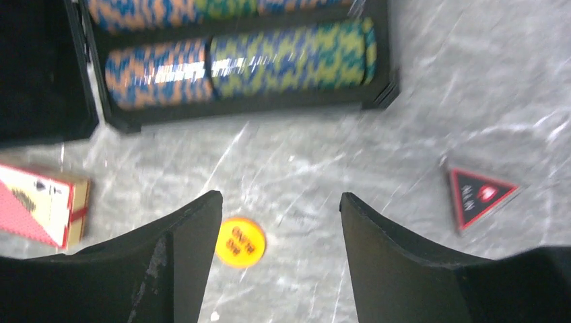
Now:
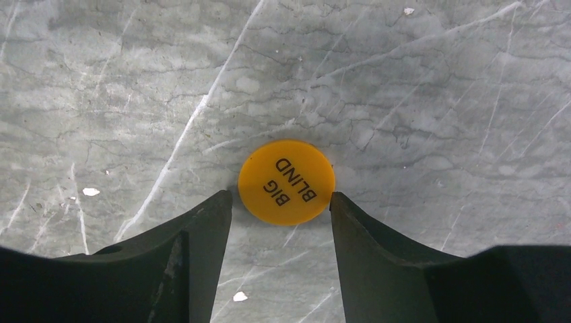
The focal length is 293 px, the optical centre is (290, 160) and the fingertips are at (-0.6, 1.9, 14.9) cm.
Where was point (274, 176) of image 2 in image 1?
[232, 237]
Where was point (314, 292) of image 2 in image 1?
[261, 317]
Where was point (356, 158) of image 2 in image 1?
[275, 230]
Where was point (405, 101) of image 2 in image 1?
[297, 200]
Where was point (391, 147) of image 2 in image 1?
[294, 224]
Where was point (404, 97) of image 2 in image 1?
[296, 198]
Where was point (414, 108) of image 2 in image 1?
[302, 203]
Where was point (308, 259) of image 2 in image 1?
[255, 292]
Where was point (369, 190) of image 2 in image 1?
[285, 248]
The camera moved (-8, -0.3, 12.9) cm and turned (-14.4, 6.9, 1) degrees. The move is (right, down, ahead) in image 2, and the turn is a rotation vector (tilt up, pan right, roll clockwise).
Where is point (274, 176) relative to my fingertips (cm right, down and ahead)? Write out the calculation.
Same point in image 1: (232, 237)
Lens distortion: small
Corrected for the turn = (232, 237) rotated by (14.4, -6.9, -1) degrees = (197, 164)
Parallax in x = 197 - 274 = -77 px
Pixels from centre = 197 - 290 = -93 px
Depth = (focal length × move right - pixels from centre × move ahead) / parallax = (293 × (-8) - (-93) × 12.9) / (-77) = (-2344 - (-1199.7)) / (-77) = -1144.3 / (-77) = 14.9 cm
Right of the camera = (x - centre x) × depth / focal length = (274 - 290) × 14.9 / 293 = -0.8 cm
Down from the camera = (y - centre y) × depth / focal length = (176 - 160) × 14.9 / 293 = 0.8 cm
Offset = (right, down, depth) - fingertips = (-0.8, 0.8, 14.9) - (-0.6, 1.9, 14.9) = (-0.2, -1.1, 0.0) cm
Is that point where the fingertips would close? maybe
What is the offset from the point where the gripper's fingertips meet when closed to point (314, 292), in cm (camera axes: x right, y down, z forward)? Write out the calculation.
Same point in image 1: (261, 317)
Lens distortion: small
Corrected for the turn = (261, 317) rotated by (14.4, -6.9, -1) degrees = (231, 234)
Parallax in x = 231 - 314 = -83 px
Pixels from centre = 231 - 290 = -59 px
Depth = (focal length × move right - pixels from centre × move ahead) / parallax = (293 × (-8) - (-59) × 12.9) / (-83) = (-2344 - (-761.1)) / (-83) = -1582.9 / (-83) = 19.1 cm
Right of the camera = (x - centre x) × depth / focal length = (314 - 290) × 19.1 / 293 = 1.6 cm
Down from the camera = (y - centre y) × depth / focal length = (292 - 160) × 19.1 / 293 = 8.6 cm
Offset = (right, down, depth) - fingertips = (1.6, 8.6, 19.1) - (-0.6, 1.9, 14.9) = (2.2, 6.7, 4.2) cm
Is that point where the fingertips would close? no
